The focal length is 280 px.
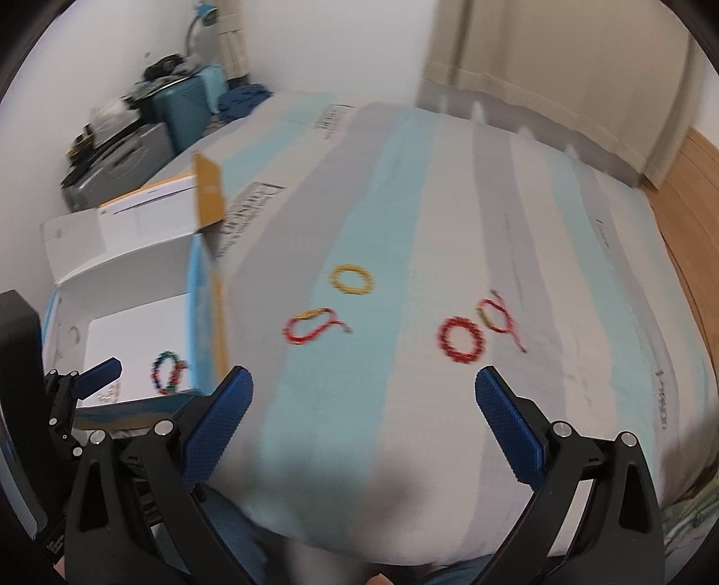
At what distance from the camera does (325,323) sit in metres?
0.400

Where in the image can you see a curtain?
(562, 68)

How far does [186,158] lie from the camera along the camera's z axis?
0.732 meters

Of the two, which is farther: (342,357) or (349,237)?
(349,237)

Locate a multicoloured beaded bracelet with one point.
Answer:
[167,367]

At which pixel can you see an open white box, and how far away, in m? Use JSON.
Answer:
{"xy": [135, 333], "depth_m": 0.352}

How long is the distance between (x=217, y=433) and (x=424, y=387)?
1.047 ft

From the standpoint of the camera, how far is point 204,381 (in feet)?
0.821

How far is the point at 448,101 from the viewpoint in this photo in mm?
934

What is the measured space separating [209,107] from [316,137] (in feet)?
1.927

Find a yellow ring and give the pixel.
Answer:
(352,279)

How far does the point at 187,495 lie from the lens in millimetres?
40

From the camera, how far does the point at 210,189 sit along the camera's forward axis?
413 mm

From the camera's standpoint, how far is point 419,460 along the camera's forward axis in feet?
0.980

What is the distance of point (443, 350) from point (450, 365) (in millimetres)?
25

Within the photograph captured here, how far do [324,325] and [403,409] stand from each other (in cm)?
16.3

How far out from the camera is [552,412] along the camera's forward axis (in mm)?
332

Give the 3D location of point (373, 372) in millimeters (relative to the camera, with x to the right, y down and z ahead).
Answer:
(8, 107, 365)

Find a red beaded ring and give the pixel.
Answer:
(463, 342)

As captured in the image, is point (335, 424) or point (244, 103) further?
point (244, 103)

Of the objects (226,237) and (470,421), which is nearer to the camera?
(470,421)

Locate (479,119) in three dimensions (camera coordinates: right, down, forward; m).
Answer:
(0.484, -0.752, 0.956)
